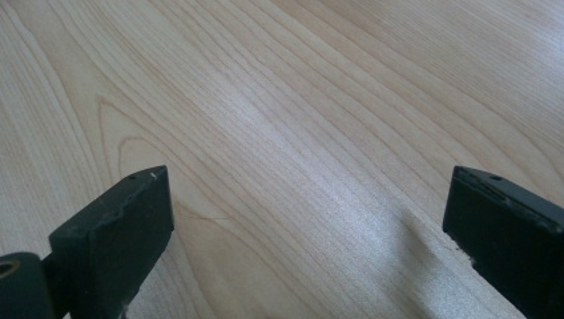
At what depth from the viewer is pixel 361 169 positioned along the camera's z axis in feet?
0.40

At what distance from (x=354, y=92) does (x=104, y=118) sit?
12.2cm

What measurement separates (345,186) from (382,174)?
0.055 ft

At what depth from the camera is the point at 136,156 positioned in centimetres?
12.9

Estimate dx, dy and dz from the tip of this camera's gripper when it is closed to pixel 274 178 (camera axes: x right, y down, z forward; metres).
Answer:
(-0.012, 0.002, 0.009)

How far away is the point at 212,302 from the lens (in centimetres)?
10.2

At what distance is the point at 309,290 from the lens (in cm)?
10.2

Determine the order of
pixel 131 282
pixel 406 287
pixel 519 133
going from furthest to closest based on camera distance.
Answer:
pixel 519 133
pixel 406 287
pixel 131 282

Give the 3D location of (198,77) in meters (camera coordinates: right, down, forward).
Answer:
(-0.042, -0.042, 0.148)

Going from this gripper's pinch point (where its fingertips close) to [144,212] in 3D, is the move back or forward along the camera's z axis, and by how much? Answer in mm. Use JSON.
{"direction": "back", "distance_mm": 37}

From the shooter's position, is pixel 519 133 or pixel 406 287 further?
pixel 519 133

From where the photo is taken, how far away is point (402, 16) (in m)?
0.16

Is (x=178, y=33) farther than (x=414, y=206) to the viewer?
Yes

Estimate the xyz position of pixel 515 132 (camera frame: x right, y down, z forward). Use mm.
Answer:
(102, -12, 126)

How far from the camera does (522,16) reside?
0.512 ft

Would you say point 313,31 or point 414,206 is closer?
point 414,206

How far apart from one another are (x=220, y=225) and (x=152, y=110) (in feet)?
0.22

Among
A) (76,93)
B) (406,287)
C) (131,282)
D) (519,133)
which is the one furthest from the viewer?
(76,93)

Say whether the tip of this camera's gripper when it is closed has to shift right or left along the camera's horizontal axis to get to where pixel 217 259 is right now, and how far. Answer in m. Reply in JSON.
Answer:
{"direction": "left", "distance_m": 0.033}

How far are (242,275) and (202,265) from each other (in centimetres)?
1.6

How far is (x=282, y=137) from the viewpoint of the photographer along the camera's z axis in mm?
130

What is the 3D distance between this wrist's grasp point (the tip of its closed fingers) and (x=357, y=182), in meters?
0.02

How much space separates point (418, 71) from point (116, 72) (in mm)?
156

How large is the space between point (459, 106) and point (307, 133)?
0.234 ft

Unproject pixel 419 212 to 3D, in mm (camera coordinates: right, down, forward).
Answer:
(54, 21, 112)

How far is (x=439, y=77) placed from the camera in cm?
14.1

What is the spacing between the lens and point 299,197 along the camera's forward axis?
118 mm
